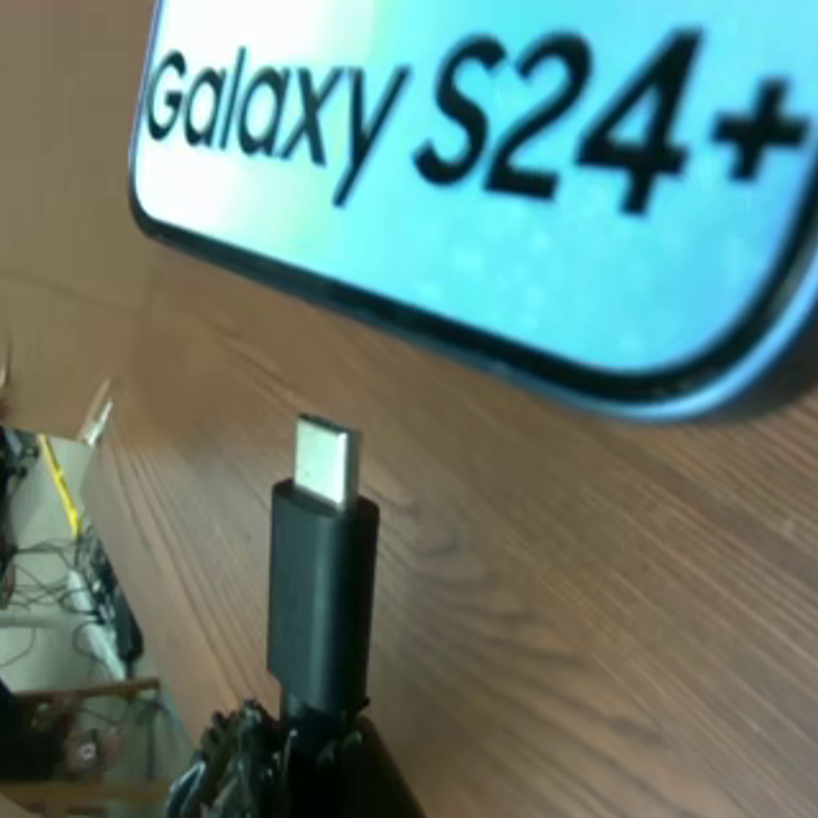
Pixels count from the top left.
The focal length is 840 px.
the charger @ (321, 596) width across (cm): 1.1
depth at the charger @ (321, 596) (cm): 8.4
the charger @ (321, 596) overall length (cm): 3.0
